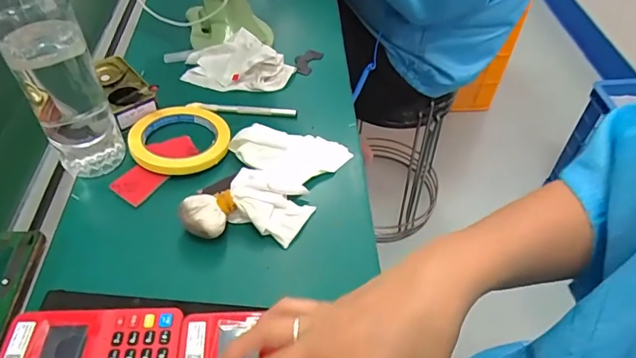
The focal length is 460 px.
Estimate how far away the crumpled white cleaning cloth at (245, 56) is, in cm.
57.5
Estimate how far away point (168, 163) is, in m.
0.477
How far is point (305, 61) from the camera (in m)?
0.595
